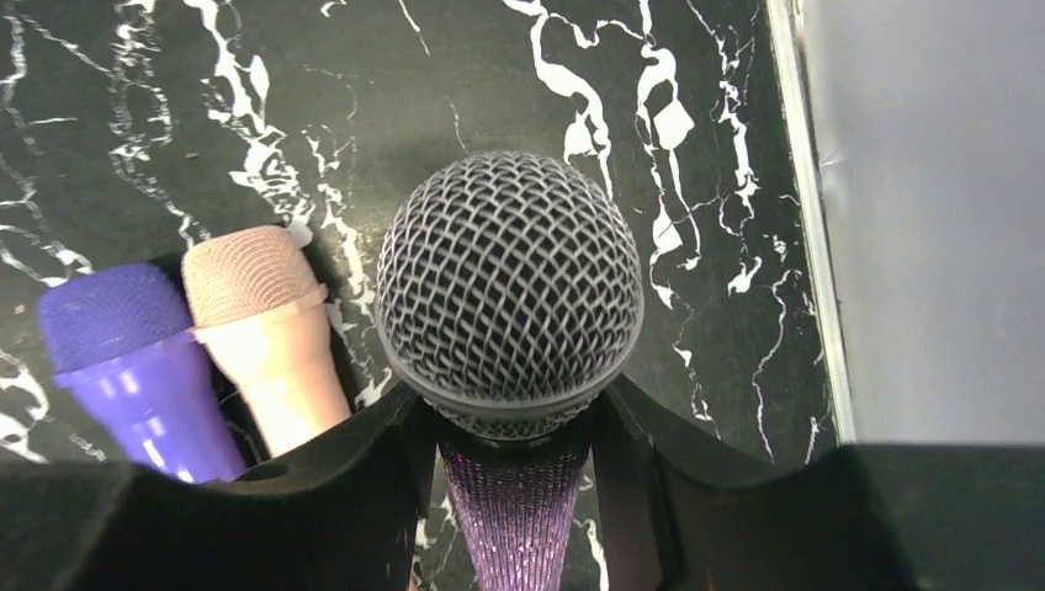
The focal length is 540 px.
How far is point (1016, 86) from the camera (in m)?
0.201
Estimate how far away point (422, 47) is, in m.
0.227
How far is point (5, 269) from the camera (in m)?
0.216
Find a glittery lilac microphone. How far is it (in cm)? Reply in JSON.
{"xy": [509, 302], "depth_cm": 8.5}
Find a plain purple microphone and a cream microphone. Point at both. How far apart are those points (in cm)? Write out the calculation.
Plain purple microphone: pixel (128, 356), depth ≈ 18.7 cm
Cream microphone: pixel (255, 292), depth ≈ 19.1 cm
Difference across the image ≈ 4.9 cm
Depth difference = 19.1 - 18.7 = 0.4 cm
Straight-line distance = √(difference across the image² + depth difference²) = √(4.9² + 0.4²) = 4.9 cm
